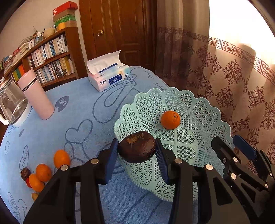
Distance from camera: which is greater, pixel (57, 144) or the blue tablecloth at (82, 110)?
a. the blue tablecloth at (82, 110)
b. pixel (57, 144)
a. the blue tablecloth at (82, 110)
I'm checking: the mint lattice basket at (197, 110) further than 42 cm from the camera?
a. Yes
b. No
b. No
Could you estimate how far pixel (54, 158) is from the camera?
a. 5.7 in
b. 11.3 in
a. 5.7 in
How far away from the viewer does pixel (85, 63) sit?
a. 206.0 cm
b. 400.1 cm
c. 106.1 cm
c. 106.1 cm
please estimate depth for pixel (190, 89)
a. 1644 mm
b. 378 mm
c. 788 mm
c. 788 mm
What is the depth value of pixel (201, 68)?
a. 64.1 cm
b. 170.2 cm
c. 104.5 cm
a. 64.1 cm
